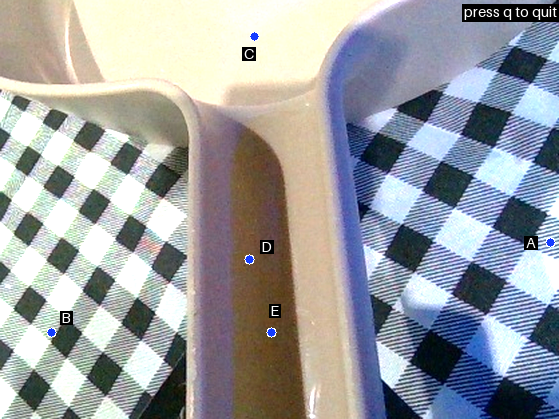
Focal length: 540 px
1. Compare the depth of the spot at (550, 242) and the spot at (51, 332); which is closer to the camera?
The spot at (550, 242)
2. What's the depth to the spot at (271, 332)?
About 9.3 centimetres
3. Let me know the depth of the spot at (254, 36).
About 18.4 centimetres
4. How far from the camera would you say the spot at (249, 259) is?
About 9.9 centimetres
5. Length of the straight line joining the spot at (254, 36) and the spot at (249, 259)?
About 10.9 centimetres
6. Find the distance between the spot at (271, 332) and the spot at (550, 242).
About 8.8 centimetres
